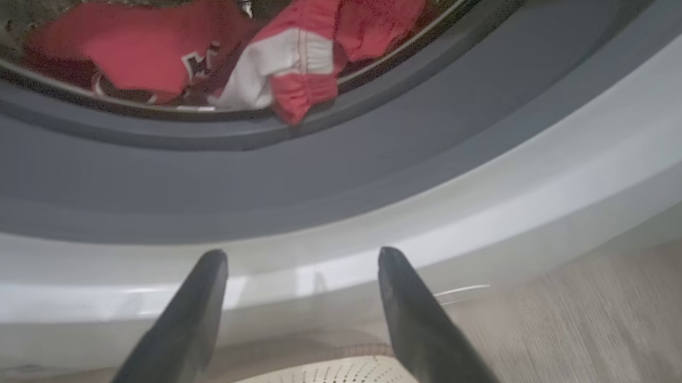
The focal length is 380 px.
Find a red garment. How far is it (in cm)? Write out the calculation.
Pixel: (348, 19)
Endpoints: (285, 9), (338, 73)
Apparent size = √((338 − 285)² + (73 − 9)²) = 83 px
Physical size ≈ 4.5 cm
Depth = focal length × physical size / apparent size = 380 × 4.5 / 83 = 20.6 cm
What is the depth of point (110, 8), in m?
0.19
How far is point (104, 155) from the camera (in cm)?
20.8
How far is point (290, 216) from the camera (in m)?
0.23
